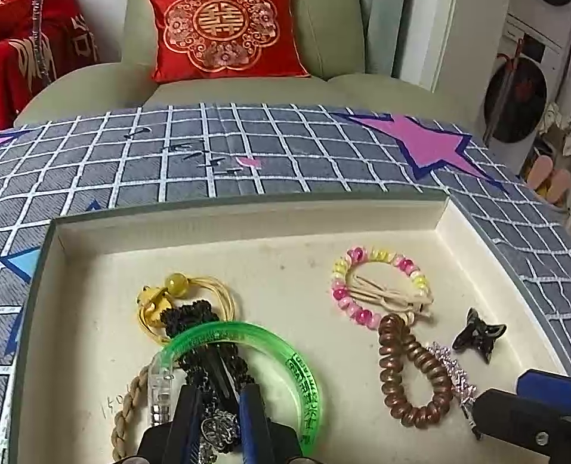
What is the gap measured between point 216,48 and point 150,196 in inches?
29.96

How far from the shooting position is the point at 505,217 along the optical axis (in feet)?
1.167

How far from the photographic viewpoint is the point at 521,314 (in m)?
0.209

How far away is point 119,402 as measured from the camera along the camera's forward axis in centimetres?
14.3

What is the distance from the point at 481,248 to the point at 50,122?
19.07 inches

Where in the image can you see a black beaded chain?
[212,364]

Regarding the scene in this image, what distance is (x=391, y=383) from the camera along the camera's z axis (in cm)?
16.2

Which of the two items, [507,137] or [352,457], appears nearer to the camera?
[352,457]

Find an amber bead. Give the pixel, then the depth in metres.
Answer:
[158,304], 0.183 metres

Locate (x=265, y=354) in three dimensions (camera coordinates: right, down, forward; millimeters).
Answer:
(-9, 61, 177)

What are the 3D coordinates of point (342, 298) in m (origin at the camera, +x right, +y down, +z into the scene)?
(0.033, 0.037, 0.206)

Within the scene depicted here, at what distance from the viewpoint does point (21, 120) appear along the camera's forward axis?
56.3 cm

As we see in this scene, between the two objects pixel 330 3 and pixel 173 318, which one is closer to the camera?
pixel 173 318

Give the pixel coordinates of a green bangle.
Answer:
(302, 371)

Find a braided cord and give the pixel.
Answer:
(123, 419)

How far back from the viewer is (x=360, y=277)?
0.230 meters

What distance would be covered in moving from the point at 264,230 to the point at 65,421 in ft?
0.545

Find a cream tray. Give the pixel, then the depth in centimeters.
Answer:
(249, 227), 23.8 centimeters

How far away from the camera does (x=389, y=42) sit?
1173 mm

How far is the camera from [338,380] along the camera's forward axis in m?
0.173

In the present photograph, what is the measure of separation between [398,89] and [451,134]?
41.7 centimetres

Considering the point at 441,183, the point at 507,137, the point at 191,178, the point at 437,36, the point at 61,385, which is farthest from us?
the point at 507,137
